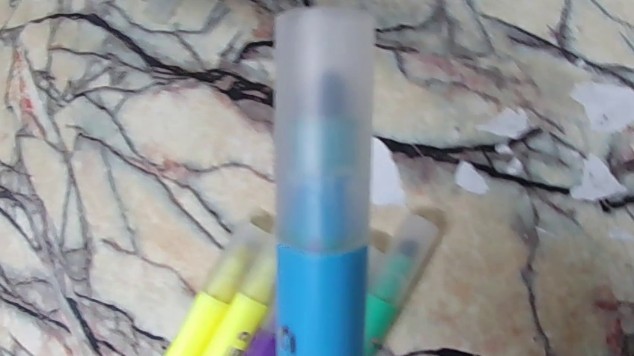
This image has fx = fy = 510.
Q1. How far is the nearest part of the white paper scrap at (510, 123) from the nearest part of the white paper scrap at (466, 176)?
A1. 1.6 cm

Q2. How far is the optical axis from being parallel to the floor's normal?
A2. 23 degrees

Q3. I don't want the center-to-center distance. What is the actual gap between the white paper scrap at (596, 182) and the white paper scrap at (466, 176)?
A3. 3.6 cm

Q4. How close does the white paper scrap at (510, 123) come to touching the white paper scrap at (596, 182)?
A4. 2.9 cm

